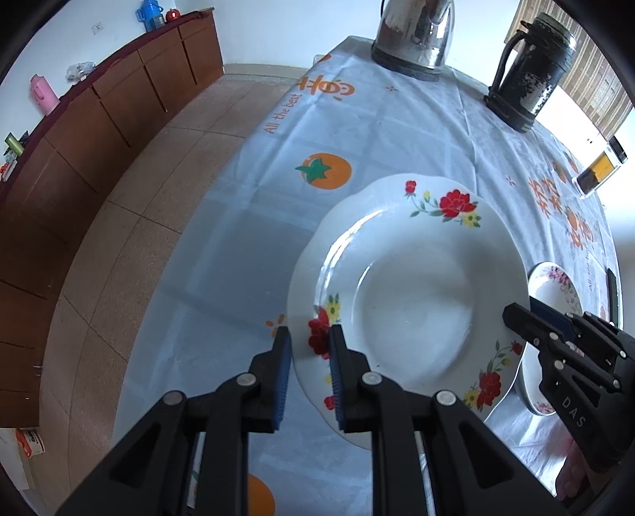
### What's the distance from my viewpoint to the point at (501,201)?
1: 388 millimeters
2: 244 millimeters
2: 244 millimeters

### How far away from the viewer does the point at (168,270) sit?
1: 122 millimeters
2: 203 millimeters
2: 203 millimeters

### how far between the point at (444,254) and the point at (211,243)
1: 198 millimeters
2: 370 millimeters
1: 198 millimeters

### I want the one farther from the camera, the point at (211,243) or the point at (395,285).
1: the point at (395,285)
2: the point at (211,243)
2: the point at (211,243)

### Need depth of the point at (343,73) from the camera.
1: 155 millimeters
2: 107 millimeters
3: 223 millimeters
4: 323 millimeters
4: 323 millimeters

